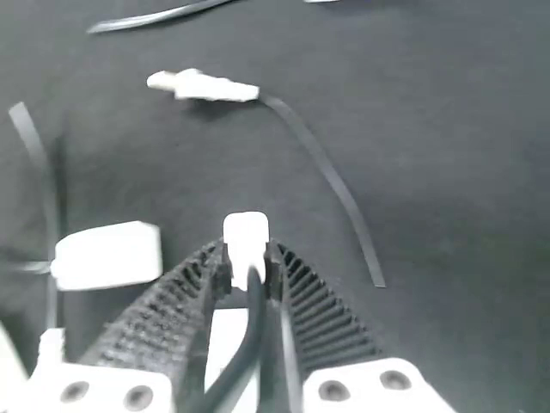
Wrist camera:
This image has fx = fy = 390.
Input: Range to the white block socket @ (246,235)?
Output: Roughly 13.4 centimeters.
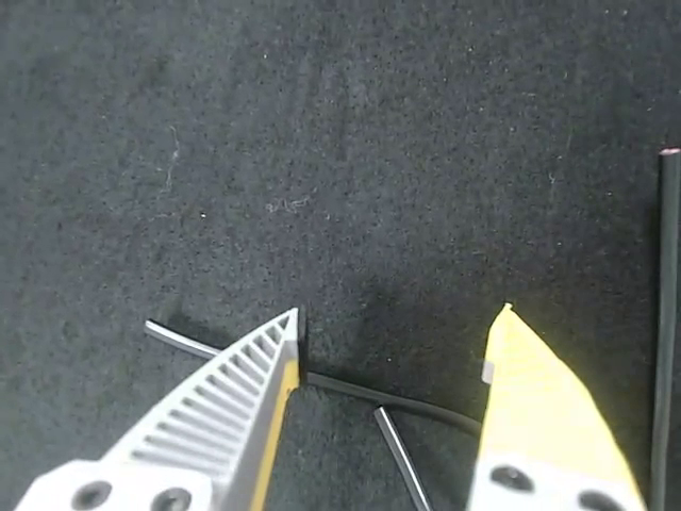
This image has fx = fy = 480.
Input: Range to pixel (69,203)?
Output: Roughly 15.5 centimeters.
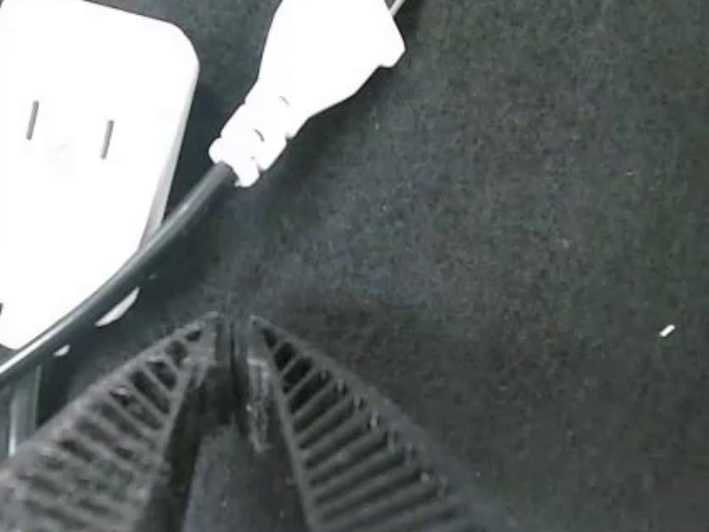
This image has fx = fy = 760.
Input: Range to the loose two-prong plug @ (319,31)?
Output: Roughly 12.2 centimeters.
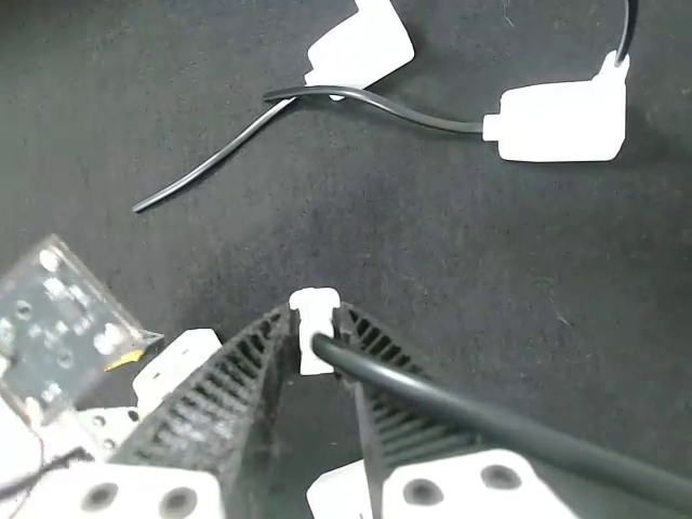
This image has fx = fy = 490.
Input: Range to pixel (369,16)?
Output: Roughly 23.8 centimeters.
